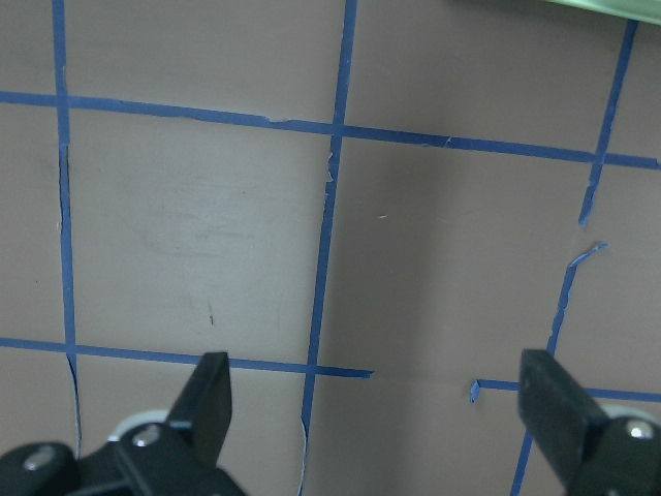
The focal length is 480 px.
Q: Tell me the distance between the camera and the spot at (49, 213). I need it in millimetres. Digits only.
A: 441
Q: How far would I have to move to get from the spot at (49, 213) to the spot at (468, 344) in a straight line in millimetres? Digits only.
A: 418
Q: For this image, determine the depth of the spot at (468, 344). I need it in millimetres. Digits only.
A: 485
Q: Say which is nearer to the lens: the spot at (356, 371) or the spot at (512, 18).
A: spot at (512, 18)
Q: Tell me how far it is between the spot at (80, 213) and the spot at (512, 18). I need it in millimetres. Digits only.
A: 418
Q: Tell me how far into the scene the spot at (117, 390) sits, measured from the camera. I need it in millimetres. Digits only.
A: 490
